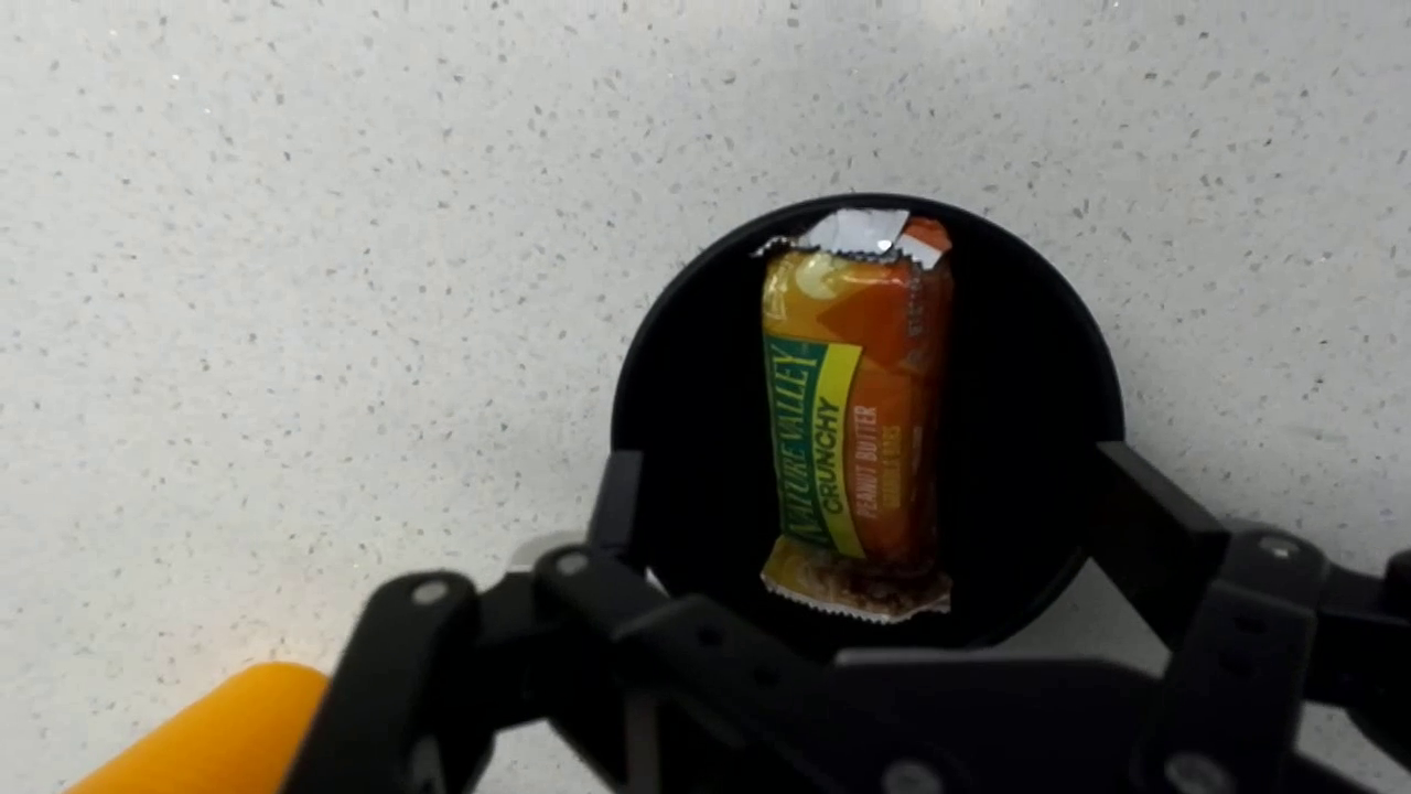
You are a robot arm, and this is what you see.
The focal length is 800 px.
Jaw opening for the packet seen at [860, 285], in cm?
3.9cm
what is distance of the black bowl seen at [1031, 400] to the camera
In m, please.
0.206m
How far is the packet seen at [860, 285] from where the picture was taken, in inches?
6.8in
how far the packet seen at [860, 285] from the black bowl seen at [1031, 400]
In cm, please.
6.5cm
